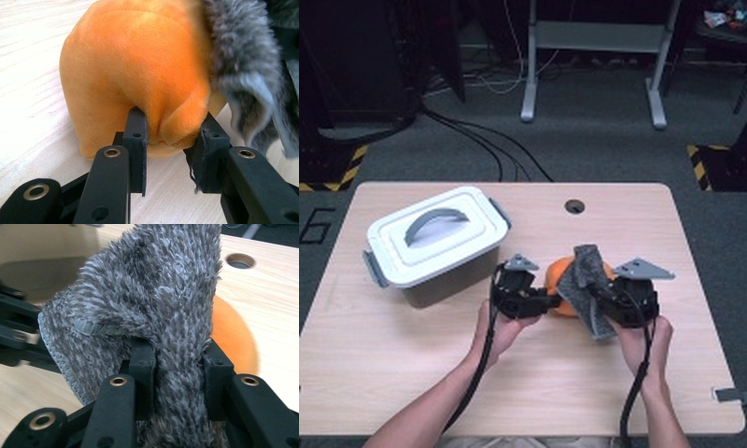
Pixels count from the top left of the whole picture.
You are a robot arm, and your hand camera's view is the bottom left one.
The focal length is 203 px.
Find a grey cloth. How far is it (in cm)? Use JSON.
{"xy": [162, 294], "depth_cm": 8.6}
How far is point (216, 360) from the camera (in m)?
0.08
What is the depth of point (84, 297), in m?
0.09
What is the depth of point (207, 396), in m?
0.08
